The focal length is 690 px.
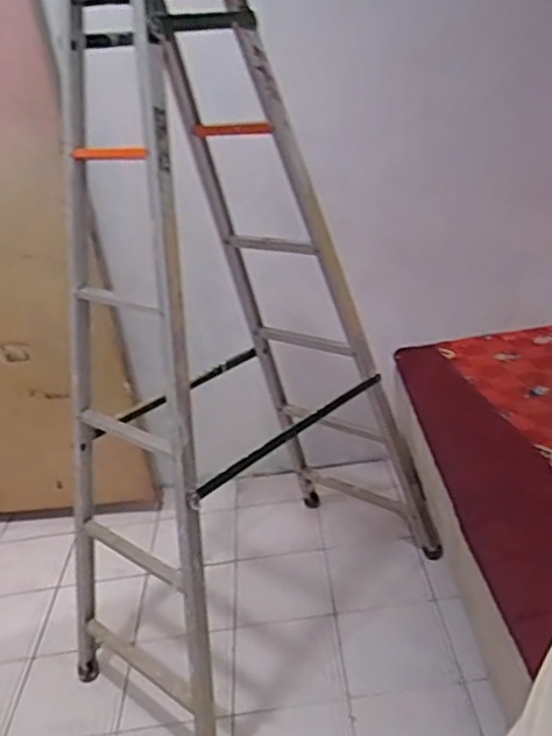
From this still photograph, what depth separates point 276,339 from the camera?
83.22 inches

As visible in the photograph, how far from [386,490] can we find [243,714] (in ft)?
3.372

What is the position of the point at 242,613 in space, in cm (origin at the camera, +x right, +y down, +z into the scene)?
(-10.1, 74.6, 211.0)

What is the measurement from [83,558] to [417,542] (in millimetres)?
1037

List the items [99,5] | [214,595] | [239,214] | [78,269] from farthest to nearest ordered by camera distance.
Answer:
[214,595]
[239,214]
[78,269]
[99,5]

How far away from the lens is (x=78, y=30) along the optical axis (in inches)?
59.28

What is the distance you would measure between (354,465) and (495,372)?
2.862ft

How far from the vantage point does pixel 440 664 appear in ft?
6.209

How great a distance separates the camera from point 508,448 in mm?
1753

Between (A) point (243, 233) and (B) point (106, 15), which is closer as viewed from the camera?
(B) point (106, 15)

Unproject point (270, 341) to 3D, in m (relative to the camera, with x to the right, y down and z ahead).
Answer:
(-0.016, -0.081, 2.146)

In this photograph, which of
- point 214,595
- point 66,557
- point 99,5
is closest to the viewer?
point 99,5

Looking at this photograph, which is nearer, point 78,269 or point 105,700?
point 78,269

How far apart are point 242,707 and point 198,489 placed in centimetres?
72.3

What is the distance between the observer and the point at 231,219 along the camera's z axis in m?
1.936

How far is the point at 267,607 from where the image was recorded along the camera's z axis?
2.150 meters

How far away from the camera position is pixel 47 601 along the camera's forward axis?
224.9 cm

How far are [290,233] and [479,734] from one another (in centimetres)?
138.0

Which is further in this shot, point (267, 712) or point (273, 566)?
point (273, 566)

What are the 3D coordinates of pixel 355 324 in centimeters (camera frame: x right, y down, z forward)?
(21.7, -11.8, 187.6)

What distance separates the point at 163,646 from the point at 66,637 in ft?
1.042

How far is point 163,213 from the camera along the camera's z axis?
52.88 inches

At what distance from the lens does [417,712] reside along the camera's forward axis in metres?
1.782
